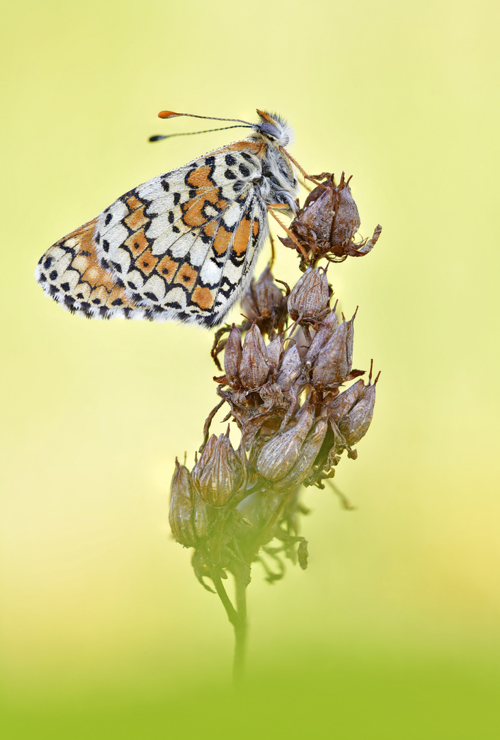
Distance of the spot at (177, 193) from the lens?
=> Approximately 7.6 cm
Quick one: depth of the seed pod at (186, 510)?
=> Approximately 6.1 cm
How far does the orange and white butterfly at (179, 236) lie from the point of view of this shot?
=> Approximately 7.6 cm
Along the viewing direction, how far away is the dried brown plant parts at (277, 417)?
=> Approximately 6.2 cm
